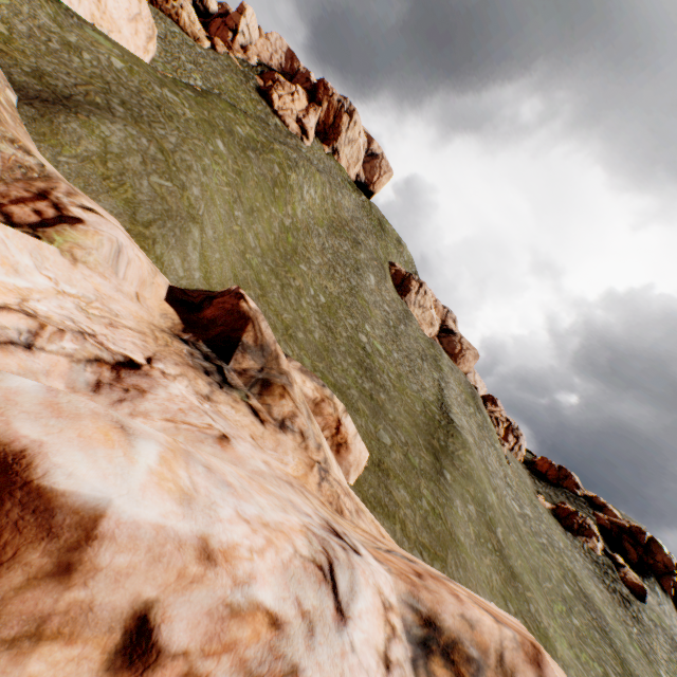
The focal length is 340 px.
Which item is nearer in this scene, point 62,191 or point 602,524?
point 62,191

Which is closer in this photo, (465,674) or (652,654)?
(465,674)

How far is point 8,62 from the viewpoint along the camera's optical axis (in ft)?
44.3

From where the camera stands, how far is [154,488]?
2.53m

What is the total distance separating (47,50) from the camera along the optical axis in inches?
624

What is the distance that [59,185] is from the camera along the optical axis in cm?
1039

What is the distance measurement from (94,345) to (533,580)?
3143 centimetres

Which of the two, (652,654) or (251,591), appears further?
(652,654)

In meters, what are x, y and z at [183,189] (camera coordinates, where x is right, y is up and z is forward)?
(-7.88, 7.55, 17.20)

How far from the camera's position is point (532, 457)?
6650 cm

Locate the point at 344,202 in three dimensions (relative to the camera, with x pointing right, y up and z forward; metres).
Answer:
(1.07, 25.09, 62.47)

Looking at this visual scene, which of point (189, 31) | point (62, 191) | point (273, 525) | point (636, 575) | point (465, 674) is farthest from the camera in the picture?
point (189, 31)

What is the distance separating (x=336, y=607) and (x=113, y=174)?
1698cm

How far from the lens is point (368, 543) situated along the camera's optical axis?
23.0 ft

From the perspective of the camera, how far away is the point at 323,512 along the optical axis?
7.03 m

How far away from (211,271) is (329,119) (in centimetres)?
6678

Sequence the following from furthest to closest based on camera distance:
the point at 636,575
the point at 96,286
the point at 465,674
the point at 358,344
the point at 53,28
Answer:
1. the point at 636,575
2. the point at 358,344
3. the point at 53,28
4. the point at 96,286
5. the point at 465,674

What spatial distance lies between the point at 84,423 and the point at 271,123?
67326 mm

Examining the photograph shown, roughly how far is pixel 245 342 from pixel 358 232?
51443 millimetres

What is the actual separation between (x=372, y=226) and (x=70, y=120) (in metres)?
63.0

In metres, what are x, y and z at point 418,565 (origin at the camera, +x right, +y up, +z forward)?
(1.62, -4.60, 6.87)

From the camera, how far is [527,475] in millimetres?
55531

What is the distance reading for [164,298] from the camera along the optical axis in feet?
42.1
